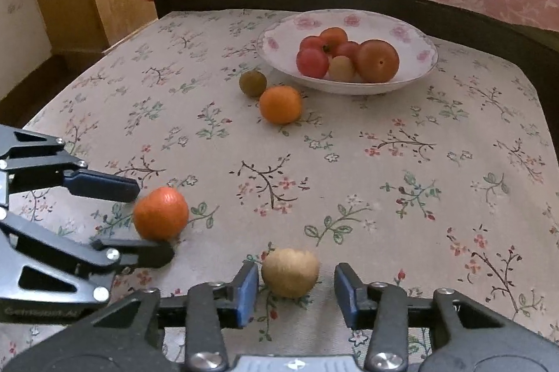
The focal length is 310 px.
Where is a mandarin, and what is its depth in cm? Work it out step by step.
Position in the image: (280, 105)
Endpoints: (259, 105), (302, 105)
Apparent span = 302 - 259 = 43 px
Physical span ≈ 3.5 cm
Depth = focal length * physical span / apparent span = 310 * 3.5 / 43 = 25.2 cm
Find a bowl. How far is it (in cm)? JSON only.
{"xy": [277, 45], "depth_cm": 30.2}
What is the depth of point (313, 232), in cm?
19.0
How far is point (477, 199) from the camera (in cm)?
19.5
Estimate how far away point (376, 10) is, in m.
0.349
